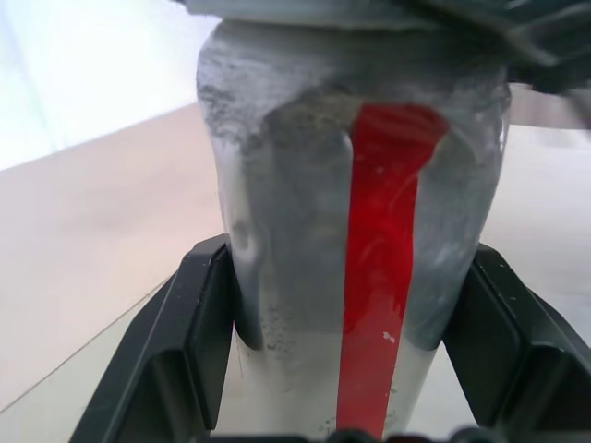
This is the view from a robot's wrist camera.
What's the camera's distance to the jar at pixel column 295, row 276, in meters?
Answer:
0.064 meters
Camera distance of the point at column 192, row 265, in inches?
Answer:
2.9 inches
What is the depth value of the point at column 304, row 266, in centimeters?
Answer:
6.3 centimeters
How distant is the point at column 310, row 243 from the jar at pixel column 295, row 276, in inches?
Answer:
0.3 inches
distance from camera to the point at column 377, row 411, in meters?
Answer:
0.083 meters
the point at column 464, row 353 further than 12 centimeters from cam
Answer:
no
